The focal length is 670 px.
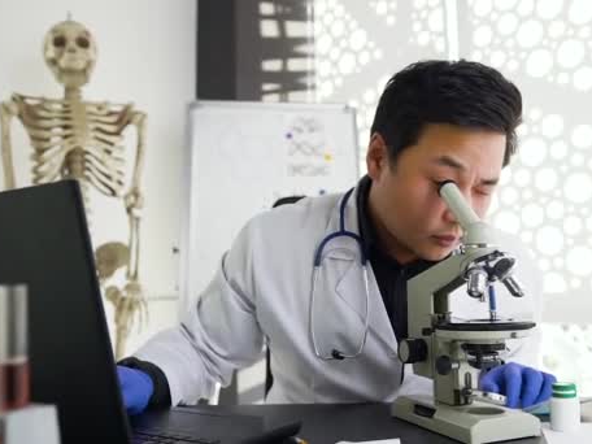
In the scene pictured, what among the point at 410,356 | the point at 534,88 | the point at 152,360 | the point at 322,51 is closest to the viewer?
the point at 410,356

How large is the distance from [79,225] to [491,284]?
665 millimetres

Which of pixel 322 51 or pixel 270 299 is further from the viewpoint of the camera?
pixel 322 51

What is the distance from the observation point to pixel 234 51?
11.1 ft

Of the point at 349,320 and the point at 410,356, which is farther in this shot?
the point at 349,320

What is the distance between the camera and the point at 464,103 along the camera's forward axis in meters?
1.33

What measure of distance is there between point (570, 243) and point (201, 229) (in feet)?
5.09

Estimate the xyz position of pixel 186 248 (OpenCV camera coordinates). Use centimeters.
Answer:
(-46, 11, 286)

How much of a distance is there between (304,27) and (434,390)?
8.74 ft

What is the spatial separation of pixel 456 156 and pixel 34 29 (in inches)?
95.2

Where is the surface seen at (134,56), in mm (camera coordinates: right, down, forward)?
(-783, -804, 3305)

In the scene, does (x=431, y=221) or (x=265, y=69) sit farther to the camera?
(x=265, y=69)

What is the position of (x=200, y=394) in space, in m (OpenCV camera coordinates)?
(-0.21, 0.37, 1.47)

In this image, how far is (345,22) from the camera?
3.34 meters

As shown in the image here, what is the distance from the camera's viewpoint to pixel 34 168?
2689 millimetres

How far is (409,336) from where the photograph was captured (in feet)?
3.92

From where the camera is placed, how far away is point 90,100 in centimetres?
316

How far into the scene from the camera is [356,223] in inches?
63.3

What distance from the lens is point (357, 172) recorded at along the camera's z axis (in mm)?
2970

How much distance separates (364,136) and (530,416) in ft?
7.81

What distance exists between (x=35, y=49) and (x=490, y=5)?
2.04 metres

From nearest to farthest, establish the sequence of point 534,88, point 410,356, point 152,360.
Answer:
point 410,356 < point 152,360 < point 534,88

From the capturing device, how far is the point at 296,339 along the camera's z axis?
1.54 meters
